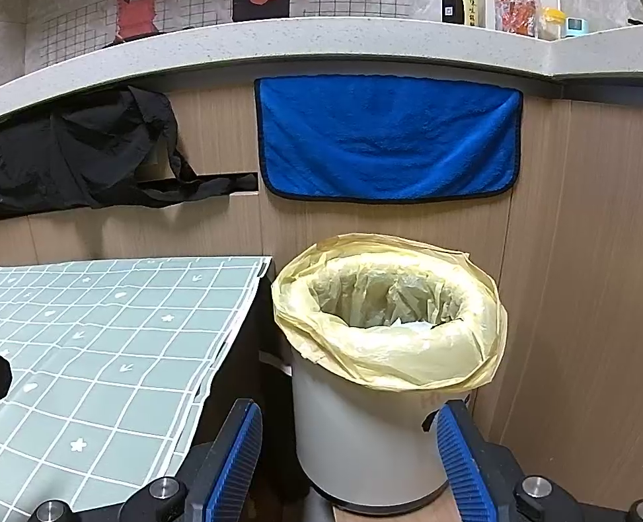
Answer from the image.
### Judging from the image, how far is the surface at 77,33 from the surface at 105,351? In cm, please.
around 115.0 cm

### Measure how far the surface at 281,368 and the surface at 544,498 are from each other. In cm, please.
around 53.6 cm

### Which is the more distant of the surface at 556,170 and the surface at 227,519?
the surface at 556,170

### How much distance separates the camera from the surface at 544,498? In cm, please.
around 6.2 cm

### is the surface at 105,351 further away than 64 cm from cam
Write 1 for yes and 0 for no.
0

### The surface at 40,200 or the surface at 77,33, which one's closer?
the surface at 40,200

